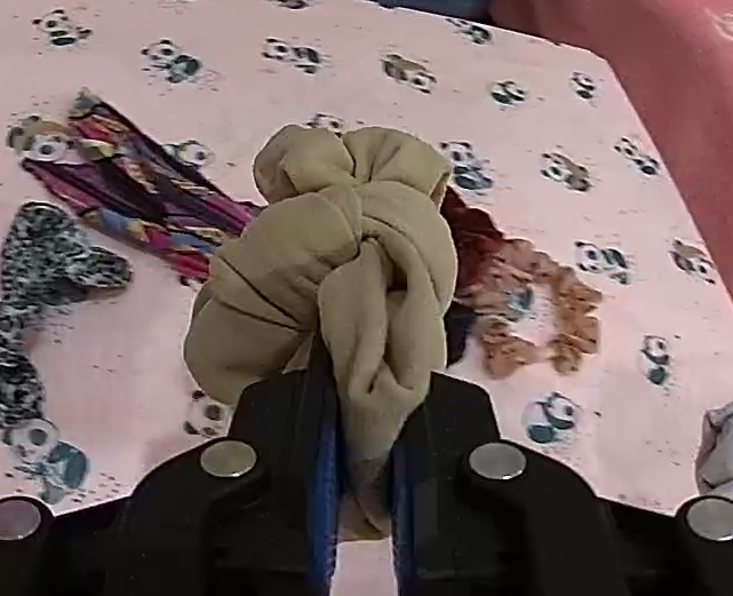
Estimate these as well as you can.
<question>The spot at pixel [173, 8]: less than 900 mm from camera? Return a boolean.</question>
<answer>True</answer>
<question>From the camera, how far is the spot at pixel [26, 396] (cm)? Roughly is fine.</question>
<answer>Looks like 25 cm.</answer>
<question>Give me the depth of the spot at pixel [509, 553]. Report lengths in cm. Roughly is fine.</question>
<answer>Roughly 8 cm.</answer>
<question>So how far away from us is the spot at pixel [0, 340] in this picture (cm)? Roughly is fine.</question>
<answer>It's about 24 cm away.</answer>
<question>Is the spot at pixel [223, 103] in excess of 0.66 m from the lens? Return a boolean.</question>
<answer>False</answer>
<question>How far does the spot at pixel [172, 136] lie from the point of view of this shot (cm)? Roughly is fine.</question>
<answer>About 34 cm from the camera.</answer>
